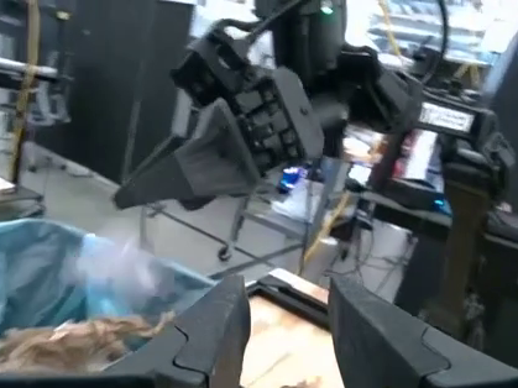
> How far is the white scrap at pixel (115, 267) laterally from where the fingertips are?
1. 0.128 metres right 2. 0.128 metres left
2
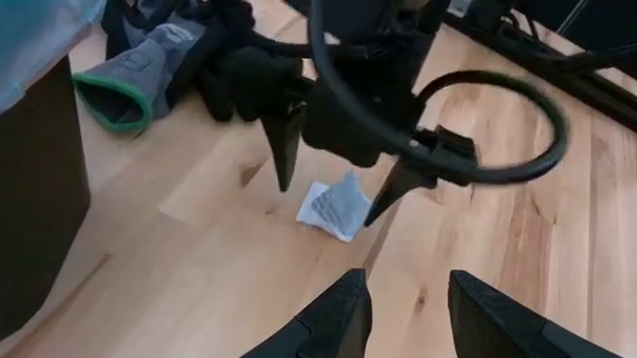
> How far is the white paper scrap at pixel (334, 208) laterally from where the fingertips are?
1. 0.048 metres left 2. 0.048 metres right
1
